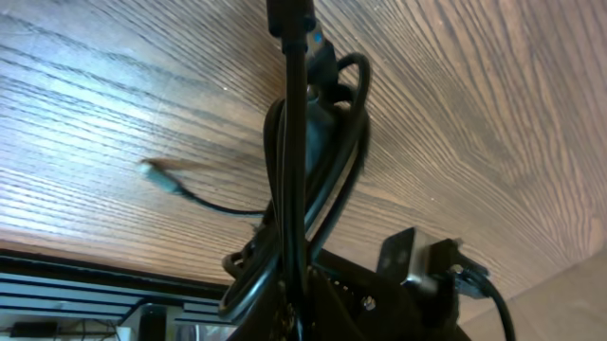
the surface at (94,180) → the surface at (472,124) length (m): 0.306
the surface at (122,25) z distance from camera (m): 0.153
the surface at (145,307) distance from viewpoint (m): 0.295
estimated depth of the surface at (29,279) (m): 0.238
closest between the surface at (472,124) and the surface at (299,155): surface at (299,155)
Euclidean distance the surface at (122,25) to the surface at (454,104) (m): 0.236
the surface at (454,104) vs the surface at (94,180) closest: surface at (94,180)
